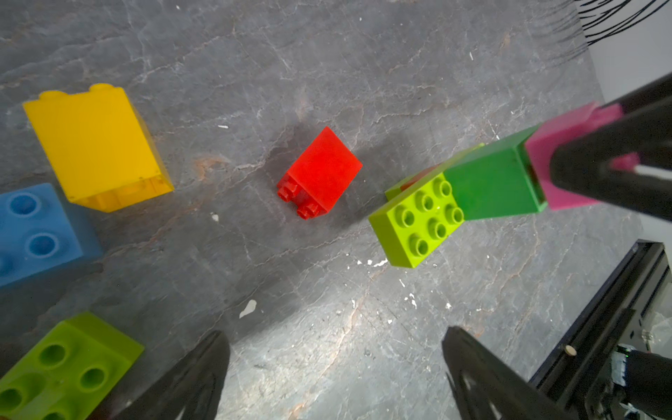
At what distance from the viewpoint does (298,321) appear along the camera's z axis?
151 mm

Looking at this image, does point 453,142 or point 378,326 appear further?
point 453,142

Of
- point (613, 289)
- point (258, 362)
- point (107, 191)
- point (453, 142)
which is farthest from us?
point (613, 289)

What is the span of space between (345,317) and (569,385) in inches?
11.69

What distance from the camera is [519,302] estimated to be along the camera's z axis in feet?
0.812

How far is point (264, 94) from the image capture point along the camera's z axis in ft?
0.522

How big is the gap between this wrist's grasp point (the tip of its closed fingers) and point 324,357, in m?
0.072

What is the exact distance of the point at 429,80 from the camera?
23.0 centimetres

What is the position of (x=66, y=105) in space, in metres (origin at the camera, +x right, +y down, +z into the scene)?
(-0.105, -0.039, 0.093)

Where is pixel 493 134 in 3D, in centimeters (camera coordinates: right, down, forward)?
(17.9, -8.1, 26.4)

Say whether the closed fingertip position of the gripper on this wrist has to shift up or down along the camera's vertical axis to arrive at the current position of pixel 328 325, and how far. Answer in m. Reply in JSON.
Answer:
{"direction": "down", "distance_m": 0.021}

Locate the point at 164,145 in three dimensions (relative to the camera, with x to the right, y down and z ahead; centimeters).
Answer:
(-9.5, -3.4, 13.2)

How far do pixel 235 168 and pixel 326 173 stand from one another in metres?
0.058

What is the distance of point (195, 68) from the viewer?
143 millimetres

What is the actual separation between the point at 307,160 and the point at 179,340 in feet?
0.370

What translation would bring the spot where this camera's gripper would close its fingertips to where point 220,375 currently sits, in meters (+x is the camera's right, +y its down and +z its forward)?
(-0.044, 0.008, -0.005)

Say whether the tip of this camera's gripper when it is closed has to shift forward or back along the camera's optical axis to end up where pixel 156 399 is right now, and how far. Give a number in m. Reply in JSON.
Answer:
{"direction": "back", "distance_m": 0.033}

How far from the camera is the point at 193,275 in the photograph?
0.427 ft

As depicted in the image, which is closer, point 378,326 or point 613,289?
point 378,326

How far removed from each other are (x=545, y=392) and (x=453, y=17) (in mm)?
395

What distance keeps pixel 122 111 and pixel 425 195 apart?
145mm

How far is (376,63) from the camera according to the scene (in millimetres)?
204

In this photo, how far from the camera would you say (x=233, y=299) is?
137 mm

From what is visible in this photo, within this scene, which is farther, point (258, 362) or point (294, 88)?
point (294, 88)

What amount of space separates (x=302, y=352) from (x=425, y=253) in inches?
3.80

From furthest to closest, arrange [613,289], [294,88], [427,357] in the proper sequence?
[613,289]
[427,357]
[294,88]

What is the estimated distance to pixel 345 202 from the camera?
0.175m
